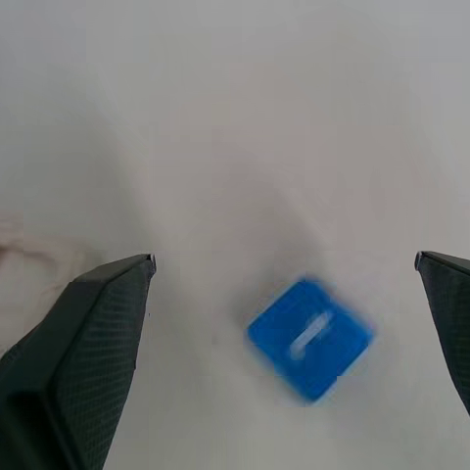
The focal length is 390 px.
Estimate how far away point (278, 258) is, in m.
0.149
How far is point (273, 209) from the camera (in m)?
0.160
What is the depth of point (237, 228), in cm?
15.5
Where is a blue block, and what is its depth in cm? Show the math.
Location: (307, 333)
Edges: (274, 303), (344, 370)
Apparent size = √((344 - 274)² + (370 - 303)²) = 97 px
Actual size ≈ 3.1 cm
Depth = focal length × actual size / apparent size = 390 × 3.1 / 97 = 12.5 cm
